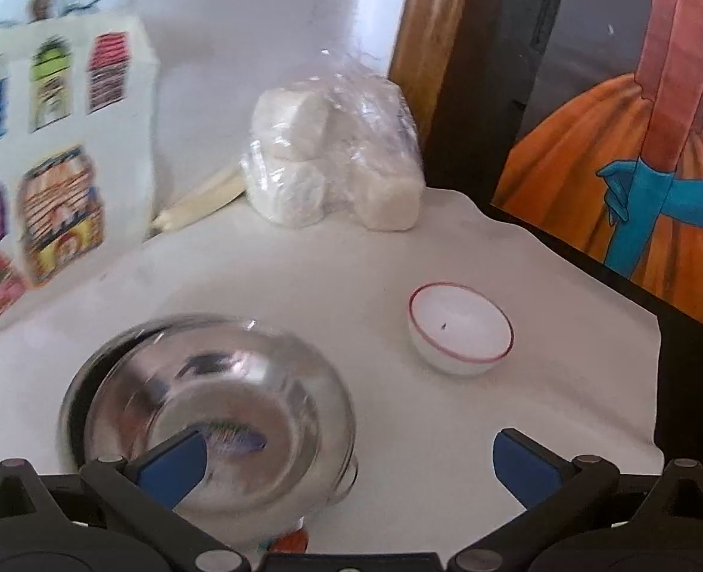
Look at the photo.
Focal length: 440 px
Input: What distance is pixel x=544, y=69 from the camera at?
A. 103 centimeters B. 64 centimeters C. 40 centimeters D. 167 centimeters
Output: B.
Input: The metal plate at pixel x=207, y=392 to the small red-rimmed bowl at pixel x=460, y=328, how far?
A. 9 centimeters B. 5 centimeters C. 14 centimeters D. 21 centimeters
Output: D.
Input: Distance between pixel x=316, y=102 and pixel x=580, y=206 please
A. 92 centimeters B. 56 centimeters
Output: B.
Input: How far does the metal plate at pixel x=207, y=392 lie from the point of view of this shot?
A. 43 centimeters B. 27 centimeters C. 70 centimeters
Output: B.
Input: From the camera's point of view, which is nearer: the small red-rimmed bowl at pixel x=460, y=328 or pixel x=311, y=189?
A. pixel x=311, y=189 B. the small red-rimmed bowl at pixel x=460, y=328
Output: B.
Input: How far away does pixel x=580, y=206 sit from the point where this was shot?
A. 254 centimeters B. 73 centimeters C. 39 centimeters D. 136 centimeters
Output: B.
Input: Does the camera see pixel x=138, y=22 at a greater distance than pixel x=316, y=102?
A. Yes B. No
Output: B.
Input: Tell me by how much pixel x=31, y=229 is farther from the camera than pixel x=27, y=42.
A. 4 centimeters B. 14 centimeters C. 7 centimeters
Output: C.
